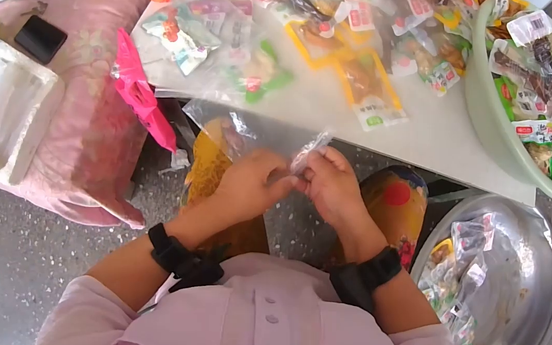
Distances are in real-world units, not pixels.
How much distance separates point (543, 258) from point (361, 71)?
3.162 ft

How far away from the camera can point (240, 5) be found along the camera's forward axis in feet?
1.579

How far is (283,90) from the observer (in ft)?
1.487

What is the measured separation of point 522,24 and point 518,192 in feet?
0.992

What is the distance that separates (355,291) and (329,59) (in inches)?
13.32

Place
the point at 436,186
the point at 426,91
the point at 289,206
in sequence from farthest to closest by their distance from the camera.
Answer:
the point at 289,206 > the point at 436,186 > the point at 426,91

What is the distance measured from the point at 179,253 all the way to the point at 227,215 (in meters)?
0.071

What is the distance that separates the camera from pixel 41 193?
455 millimetres

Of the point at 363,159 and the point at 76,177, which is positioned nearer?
the point at 76,177

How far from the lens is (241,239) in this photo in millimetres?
461

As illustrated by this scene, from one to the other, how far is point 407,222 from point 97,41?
2.134 ft

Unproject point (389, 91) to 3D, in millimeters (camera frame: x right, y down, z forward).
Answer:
(176, -126, 463)

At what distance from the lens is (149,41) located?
1.505 ft

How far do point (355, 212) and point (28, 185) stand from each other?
559 mm

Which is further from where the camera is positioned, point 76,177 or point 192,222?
point 76,177

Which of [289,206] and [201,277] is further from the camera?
[289,206]

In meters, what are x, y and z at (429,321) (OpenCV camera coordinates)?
(0.200, 0.198, 0.350)

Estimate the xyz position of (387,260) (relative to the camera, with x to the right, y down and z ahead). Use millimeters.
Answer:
(132, 106, 354)

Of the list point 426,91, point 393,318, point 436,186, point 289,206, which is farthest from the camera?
point 289,206

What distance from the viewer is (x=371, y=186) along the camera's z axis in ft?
1.672

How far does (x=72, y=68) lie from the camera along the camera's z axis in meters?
0.483

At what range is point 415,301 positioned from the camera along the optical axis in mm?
350

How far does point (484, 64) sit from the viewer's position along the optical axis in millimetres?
356
